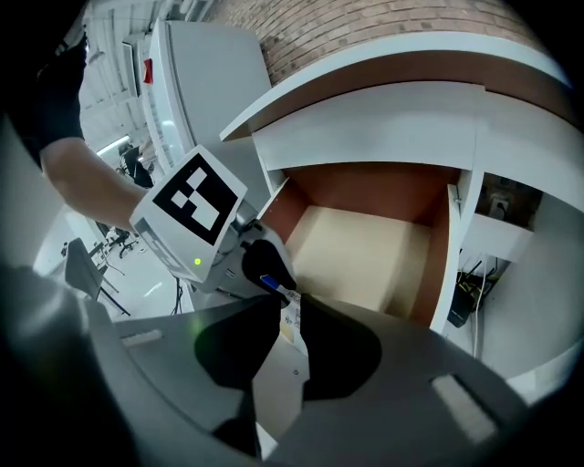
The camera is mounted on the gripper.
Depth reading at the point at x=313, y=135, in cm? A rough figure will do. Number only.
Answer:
16
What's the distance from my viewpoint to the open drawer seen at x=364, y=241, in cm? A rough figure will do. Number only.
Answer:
24
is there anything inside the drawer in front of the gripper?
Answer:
no, it looks empty.
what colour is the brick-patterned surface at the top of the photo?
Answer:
brownish tan
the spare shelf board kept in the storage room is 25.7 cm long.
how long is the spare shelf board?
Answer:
25.7 cm
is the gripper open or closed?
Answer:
it looks closed or nearly closed, with the fingers close together.
